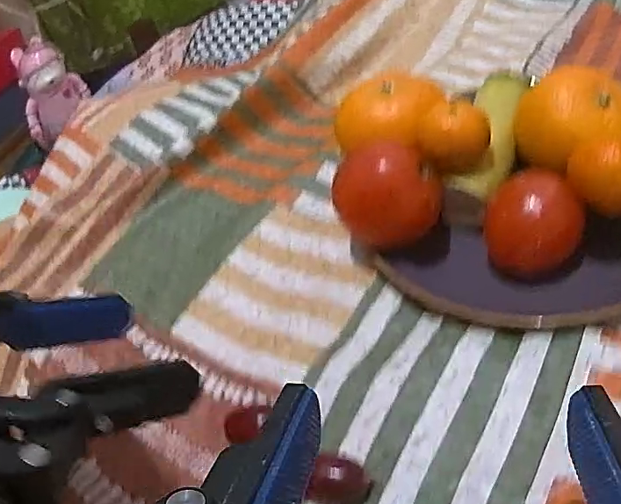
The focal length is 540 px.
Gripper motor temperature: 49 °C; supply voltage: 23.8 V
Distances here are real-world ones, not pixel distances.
### Judging from the image, how far is point <415, 385> from point <323, 118>? No need to be exact.
9 inches

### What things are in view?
A plate of oranges, tomato-like red fruit and a green fruit, a pink figurine, a striped cloth, some dark red objects and gripper parts.

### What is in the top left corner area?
A pink toy figurine

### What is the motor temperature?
49 °C

### Find which of the dark round plate at <446, 273> and point <230, 434> lies farther from the camera.
the dark round plate at <446, 273>

### How far from point <34, 409> is the dark round plate at <446, 273>? No need to be exact.
7 inches

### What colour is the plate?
The plate is dark purple with a brown rim.

### Give the 3D distance separating point <188, 166> and point <230, 434>. No need to be exact.
8 inches

